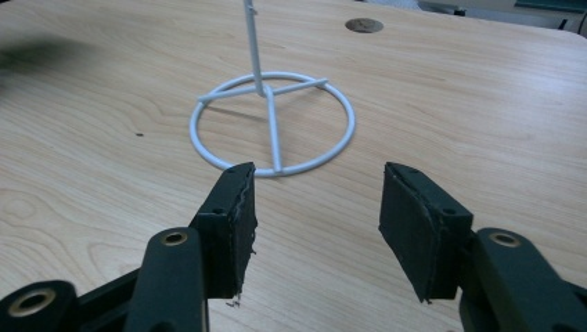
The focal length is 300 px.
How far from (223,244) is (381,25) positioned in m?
0.392

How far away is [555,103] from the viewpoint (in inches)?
10.29

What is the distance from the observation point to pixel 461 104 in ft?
0.862

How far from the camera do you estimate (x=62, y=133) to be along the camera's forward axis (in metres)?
0.246

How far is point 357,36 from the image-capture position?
0.364m

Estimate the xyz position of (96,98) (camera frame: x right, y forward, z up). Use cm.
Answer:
(-18.5, 28.1, 6.3)

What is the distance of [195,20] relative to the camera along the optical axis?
1.356 ft

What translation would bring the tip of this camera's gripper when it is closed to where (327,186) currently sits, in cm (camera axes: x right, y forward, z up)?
(1.4, 8.9, -0.7)

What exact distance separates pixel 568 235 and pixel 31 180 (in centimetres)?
34.6

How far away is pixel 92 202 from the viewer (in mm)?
196

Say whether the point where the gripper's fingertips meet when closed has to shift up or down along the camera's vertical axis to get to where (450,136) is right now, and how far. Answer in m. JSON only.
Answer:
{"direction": "up", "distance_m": 0.030}

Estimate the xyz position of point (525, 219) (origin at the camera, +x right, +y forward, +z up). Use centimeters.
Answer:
(14.0, 18.0, -3.2)

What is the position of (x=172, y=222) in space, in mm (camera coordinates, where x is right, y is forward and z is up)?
(-74, 184, -35)

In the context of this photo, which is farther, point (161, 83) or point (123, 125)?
point (161, 83)

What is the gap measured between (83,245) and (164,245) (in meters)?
0.147

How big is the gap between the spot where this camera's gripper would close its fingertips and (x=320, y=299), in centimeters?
7.2

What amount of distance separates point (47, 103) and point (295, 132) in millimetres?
237

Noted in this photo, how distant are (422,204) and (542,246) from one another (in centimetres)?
14.4

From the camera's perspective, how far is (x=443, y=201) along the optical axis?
7.7 centimetres

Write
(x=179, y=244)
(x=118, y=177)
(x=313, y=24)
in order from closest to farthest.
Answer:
1. (x=179, y=244)
2. (x=118, y=177)
3. (x=313, y=24)

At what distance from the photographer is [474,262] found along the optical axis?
6.8cm

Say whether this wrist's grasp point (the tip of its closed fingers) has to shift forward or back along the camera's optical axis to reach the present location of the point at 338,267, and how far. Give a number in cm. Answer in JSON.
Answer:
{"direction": "forward", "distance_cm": 4.9}

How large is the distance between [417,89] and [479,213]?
140 mm

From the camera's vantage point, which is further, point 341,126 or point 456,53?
point 456,53

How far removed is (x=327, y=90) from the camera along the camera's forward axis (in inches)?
10.97

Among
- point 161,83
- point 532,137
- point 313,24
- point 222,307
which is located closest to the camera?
point 222,307
